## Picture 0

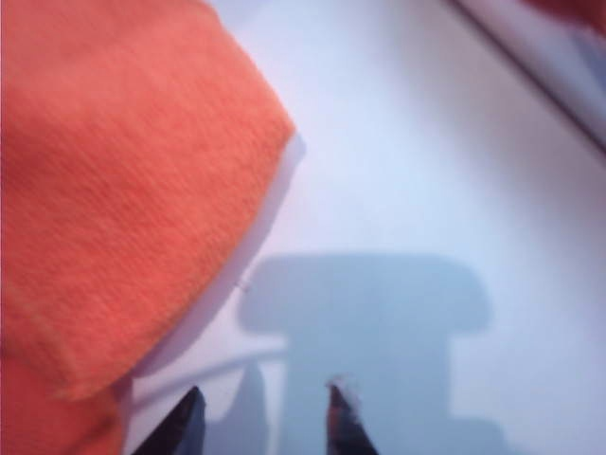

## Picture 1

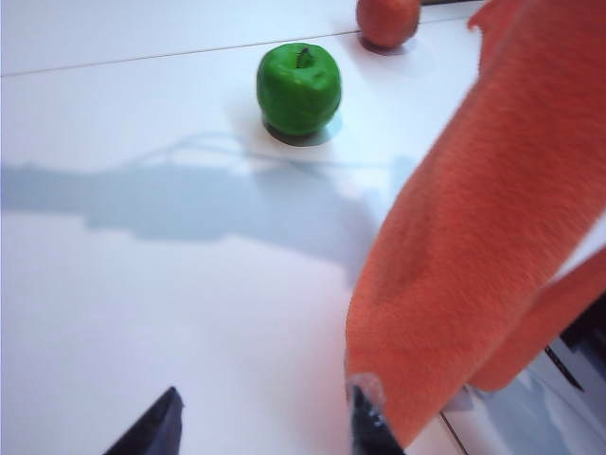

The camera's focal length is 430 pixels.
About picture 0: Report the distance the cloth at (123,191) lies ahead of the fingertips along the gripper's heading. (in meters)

about 0.037 metres

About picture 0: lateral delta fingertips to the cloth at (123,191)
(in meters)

left 0.040 metres

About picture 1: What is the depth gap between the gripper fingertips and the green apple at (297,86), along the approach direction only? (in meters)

about 0.317 metres

